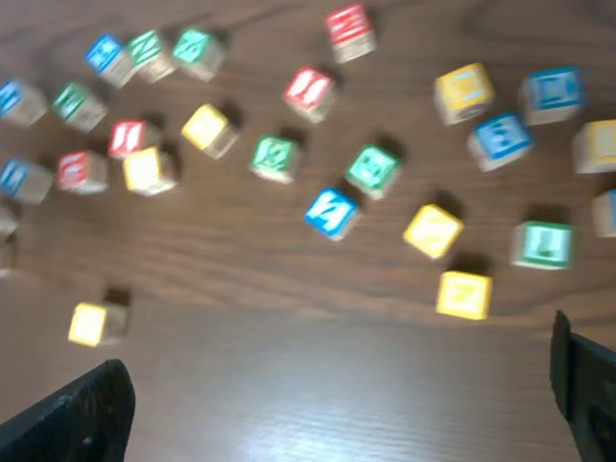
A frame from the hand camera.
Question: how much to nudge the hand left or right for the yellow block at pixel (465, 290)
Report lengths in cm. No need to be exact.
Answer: right by 10

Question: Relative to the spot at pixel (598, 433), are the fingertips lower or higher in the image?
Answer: higher

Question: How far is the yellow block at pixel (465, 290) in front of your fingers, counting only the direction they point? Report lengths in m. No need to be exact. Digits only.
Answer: 0.18

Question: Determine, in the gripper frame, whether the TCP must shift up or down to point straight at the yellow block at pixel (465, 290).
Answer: down

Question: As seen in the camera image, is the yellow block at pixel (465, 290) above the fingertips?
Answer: yes

